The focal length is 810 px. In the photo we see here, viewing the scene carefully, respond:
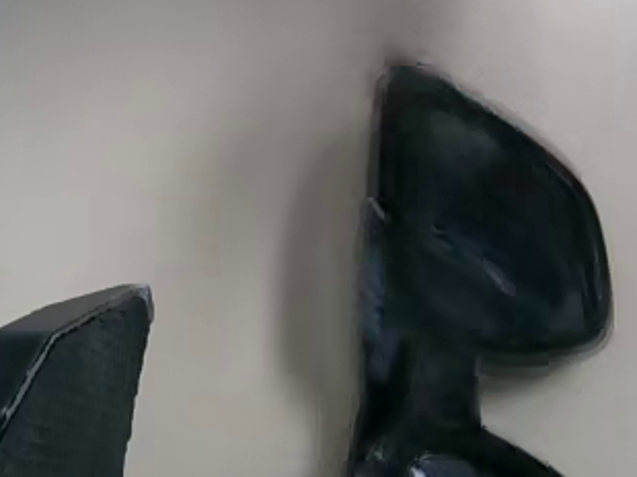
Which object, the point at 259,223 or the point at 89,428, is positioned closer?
the point at 89,428

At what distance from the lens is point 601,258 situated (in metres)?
0.154

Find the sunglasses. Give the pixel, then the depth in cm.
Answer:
(475,416), 12.8 cm

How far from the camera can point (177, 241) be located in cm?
15.9

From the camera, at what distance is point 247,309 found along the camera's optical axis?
151mm

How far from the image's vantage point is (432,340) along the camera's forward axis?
135mm

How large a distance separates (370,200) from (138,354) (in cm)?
6.7

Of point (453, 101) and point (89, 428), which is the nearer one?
point (89, 428)

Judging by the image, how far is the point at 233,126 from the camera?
176mm

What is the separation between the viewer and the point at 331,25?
0.639ft

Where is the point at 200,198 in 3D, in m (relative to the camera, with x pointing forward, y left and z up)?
(0.165, 0.024, 0.008)

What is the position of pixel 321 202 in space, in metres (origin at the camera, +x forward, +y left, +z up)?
(0.165, -0.001, 0.007)

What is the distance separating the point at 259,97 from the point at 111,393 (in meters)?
0.104

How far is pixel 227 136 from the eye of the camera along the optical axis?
0.174 metres

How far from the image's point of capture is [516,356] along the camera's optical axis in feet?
0.453

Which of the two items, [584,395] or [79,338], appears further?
[584,395]

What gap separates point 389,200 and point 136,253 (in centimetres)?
5.0
